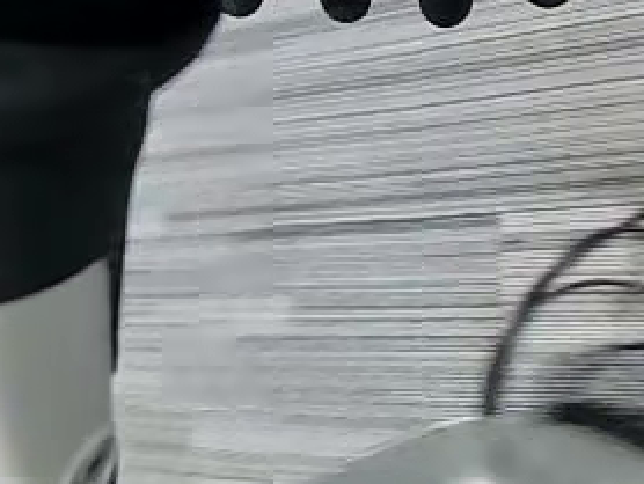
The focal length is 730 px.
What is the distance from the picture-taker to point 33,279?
72 millimetres

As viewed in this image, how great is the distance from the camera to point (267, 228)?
2.457 ft

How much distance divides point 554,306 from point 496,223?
0.288 ft

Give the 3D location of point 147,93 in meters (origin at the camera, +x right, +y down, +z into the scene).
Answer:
(-0.017, -0.014, 0.071)

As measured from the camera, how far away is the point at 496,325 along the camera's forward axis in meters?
0.617

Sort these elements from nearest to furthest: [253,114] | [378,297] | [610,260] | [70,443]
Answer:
[70,443] → [610,260] → [378,297] → [253,114]

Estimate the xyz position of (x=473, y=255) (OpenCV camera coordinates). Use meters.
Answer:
(0.135, 0.012, 0.638)

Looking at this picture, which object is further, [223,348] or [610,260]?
[223,348]

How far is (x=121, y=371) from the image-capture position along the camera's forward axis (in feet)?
2.633

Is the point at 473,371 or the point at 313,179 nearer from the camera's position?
the point at 473,371

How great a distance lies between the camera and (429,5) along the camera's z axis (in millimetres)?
188

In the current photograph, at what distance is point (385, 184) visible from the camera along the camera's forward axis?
69.4cm

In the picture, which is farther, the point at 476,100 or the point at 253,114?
the point at 253,114

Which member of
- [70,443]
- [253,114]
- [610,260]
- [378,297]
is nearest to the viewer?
[70,443]

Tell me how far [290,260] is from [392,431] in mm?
191

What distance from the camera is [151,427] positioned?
0.771 m

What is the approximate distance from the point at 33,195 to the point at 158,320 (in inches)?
29.25

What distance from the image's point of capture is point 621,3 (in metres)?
0.612

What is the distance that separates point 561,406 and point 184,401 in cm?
37.2

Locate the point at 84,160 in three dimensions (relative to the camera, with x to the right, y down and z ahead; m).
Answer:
(-0.022, -0.008, 0.071)

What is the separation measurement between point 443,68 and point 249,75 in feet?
0.746

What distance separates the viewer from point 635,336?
1.836 feet

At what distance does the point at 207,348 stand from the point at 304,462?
15.4 cm
